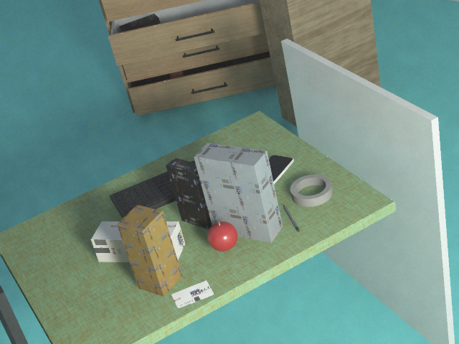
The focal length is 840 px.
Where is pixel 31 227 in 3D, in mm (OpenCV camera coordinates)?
(-525, 148, 2242)

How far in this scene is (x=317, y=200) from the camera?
2.062m

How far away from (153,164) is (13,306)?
37.40 inches

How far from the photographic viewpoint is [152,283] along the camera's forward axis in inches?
74.80

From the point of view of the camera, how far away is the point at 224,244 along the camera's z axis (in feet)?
6.427

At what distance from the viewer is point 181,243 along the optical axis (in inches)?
79.86

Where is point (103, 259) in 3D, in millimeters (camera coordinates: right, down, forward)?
(-306, 213, 2050)

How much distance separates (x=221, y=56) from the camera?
385.8 cm

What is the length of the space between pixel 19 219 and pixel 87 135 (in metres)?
0.622

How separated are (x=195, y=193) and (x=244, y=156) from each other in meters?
0.187

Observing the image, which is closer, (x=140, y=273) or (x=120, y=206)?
(x=140, y=273)

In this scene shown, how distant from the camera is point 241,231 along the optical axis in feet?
6.617

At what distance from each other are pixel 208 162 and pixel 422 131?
1.702 feet

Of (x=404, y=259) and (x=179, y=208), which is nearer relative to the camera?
(x=179, y=208)

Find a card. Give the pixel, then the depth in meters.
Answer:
(192, 294), 1.892 meters

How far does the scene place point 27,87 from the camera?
14.629ft

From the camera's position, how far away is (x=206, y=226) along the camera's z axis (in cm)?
207.8

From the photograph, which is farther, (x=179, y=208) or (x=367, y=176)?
(x=367, y=176)
